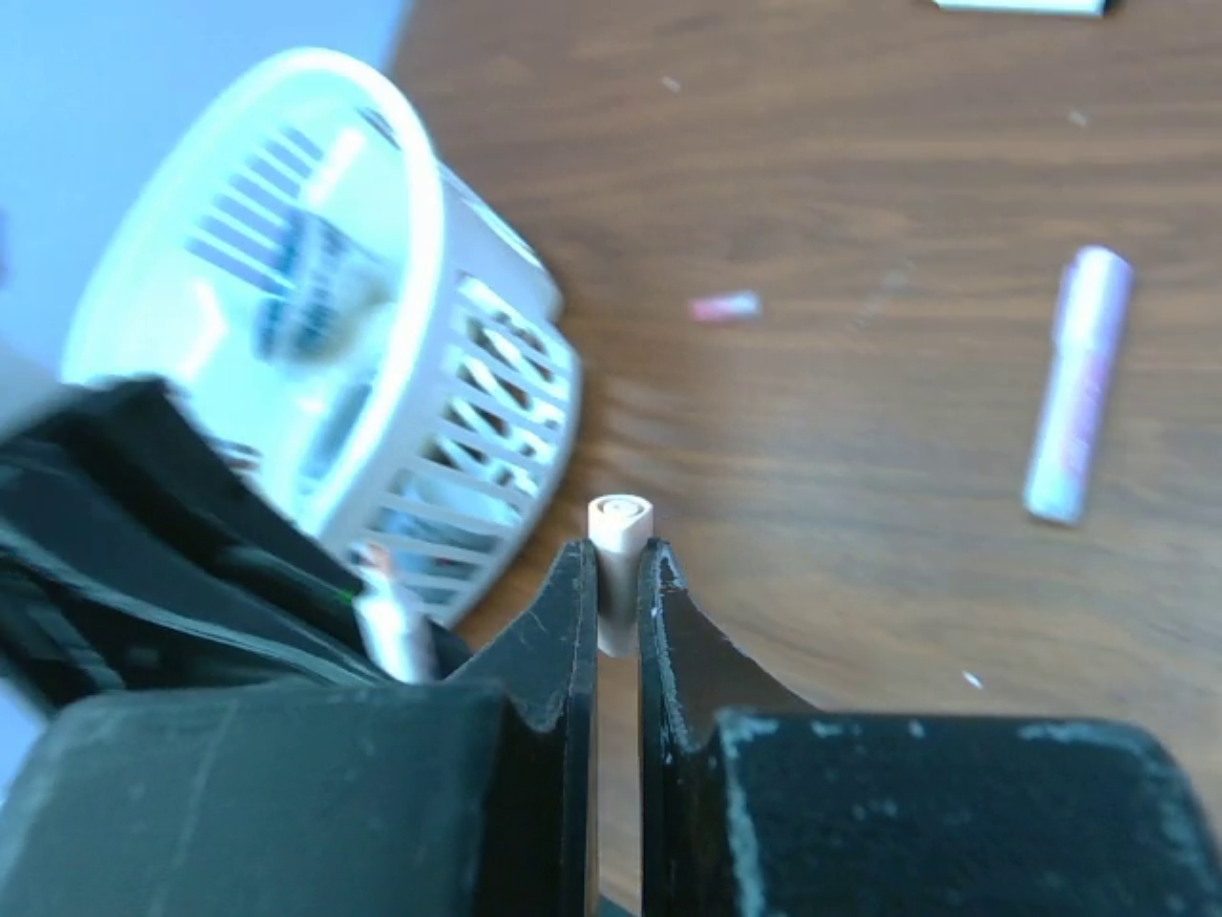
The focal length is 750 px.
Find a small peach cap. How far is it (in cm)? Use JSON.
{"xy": [619, 520], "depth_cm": 13.7}
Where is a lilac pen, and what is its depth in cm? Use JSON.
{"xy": [1075, 383], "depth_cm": 30.9}
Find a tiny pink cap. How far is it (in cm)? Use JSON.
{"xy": [726, 306], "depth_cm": 43.5}
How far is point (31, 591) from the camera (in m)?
0.175
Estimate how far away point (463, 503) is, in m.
0.434
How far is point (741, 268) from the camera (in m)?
0.444
